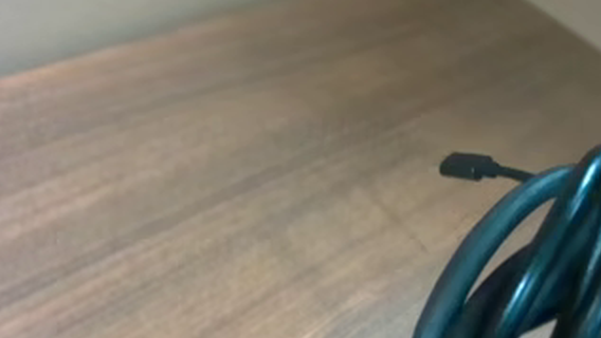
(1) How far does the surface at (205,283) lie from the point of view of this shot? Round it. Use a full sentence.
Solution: The picture puts the surface at (205,283) at a depth of 0.49 m.
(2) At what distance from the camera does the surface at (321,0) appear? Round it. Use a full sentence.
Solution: From the viewpoint of this photo, the surface at (321,0) is 0.81 m away.
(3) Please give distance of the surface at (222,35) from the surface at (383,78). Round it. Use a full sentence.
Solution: From the surface at (222,35) to the surface at (383,78) it is 0.18 m.
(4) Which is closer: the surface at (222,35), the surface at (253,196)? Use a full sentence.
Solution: In the comparison between the surface at (222,35) and the surface at (253,196), the closer to the camera is the surface at (253,196).
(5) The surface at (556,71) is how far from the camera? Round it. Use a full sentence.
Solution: The distance from the camera to the surface at (556,71) is 0.77 m.
